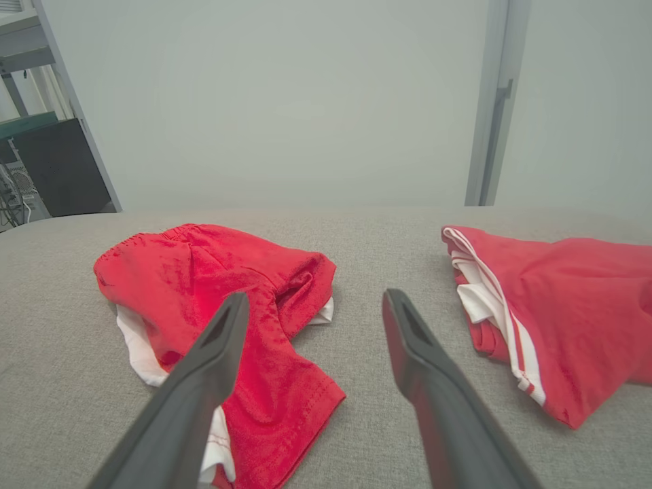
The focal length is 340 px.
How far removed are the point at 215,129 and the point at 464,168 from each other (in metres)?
0.590

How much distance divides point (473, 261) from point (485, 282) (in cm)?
3.2

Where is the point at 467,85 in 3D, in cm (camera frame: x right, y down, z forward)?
(27.9, -31.3, 69.8)

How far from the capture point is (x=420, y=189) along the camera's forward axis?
2.664 ft

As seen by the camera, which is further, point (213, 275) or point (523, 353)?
point (213, 275)

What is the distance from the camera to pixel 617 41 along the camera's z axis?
0.623 meters

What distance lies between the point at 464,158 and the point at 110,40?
0.848 metres

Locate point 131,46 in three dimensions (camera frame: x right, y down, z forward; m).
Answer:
(-0.445, -0.452, 0.770)

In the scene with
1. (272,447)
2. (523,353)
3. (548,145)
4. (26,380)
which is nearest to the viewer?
(272,447)

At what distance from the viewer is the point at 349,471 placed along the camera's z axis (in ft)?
0.606

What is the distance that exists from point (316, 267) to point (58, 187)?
1.818m

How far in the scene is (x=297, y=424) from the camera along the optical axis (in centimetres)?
20.0

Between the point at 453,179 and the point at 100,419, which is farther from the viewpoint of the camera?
the point at 453,179

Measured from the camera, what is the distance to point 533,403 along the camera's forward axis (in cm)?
21.0

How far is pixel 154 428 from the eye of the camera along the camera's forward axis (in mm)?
58

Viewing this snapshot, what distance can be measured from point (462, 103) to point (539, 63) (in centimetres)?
14.4

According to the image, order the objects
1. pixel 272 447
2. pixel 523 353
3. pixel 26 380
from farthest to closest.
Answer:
pixel 26 380 > pixel 523 353 > pixel 272 447

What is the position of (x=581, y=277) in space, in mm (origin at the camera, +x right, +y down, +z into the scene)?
(182, 24, 244)

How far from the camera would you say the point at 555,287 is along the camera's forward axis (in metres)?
0.238

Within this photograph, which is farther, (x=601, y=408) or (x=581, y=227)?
(x=581, y=227)

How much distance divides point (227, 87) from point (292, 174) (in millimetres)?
239

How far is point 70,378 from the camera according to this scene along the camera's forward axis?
25.0cm

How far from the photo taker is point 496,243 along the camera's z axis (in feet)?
1.026
